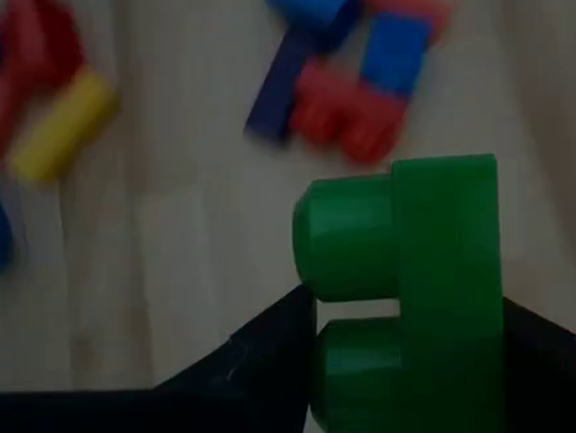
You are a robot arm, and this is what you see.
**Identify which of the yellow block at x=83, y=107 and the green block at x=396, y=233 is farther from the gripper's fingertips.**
The yellow block.

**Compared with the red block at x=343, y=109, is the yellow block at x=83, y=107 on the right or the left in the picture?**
Left.

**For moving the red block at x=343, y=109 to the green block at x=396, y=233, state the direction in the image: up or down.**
Down.

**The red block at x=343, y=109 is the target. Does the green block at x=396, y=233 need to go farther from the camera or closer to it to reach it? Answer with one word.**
Farther.

